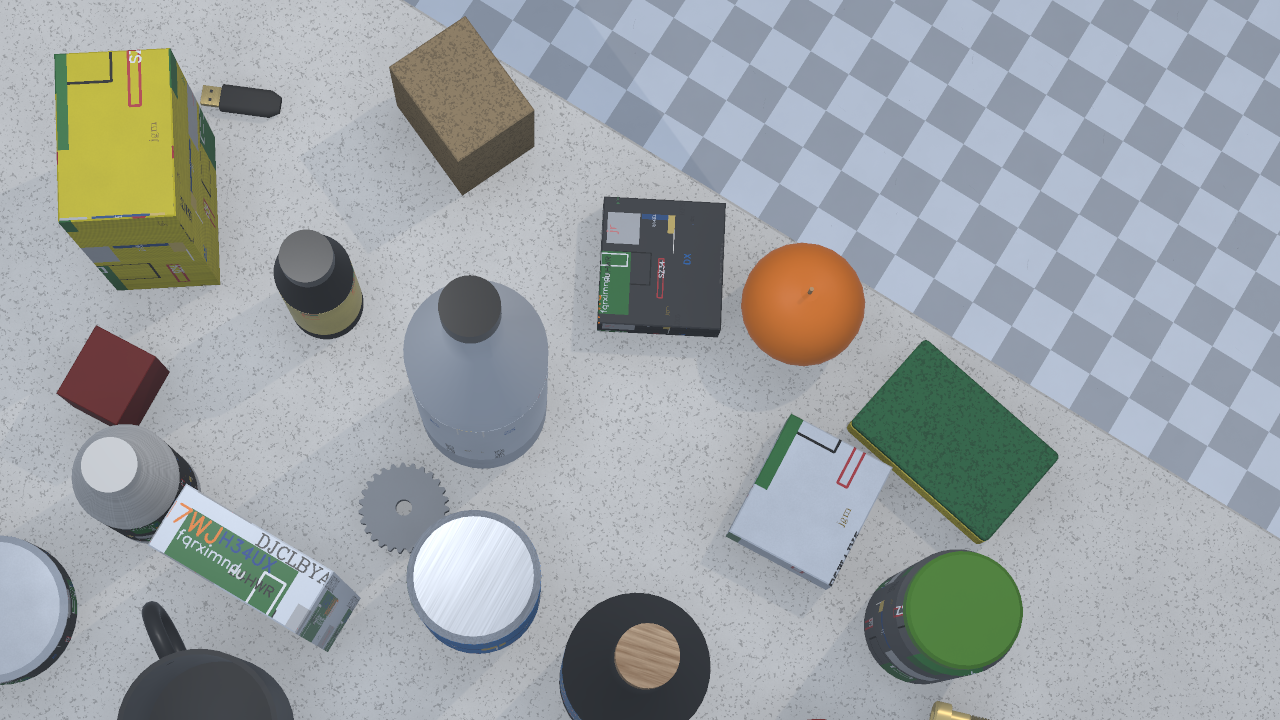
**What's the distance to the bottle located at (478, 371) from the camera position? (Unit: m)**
About 1.14 meters.

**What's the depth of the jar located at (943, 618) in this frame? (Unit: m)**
About 1.21 meters.

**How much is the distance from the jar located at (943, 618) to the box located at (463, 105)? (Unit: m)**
About 0.41 meters.

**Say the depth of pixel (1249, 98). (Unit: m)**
About 2.41 meters.

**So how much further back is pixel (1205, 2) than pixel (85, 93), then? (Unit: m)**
About 1.21 meters.

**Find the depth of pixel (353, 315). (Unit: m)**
About 1.35 meters.

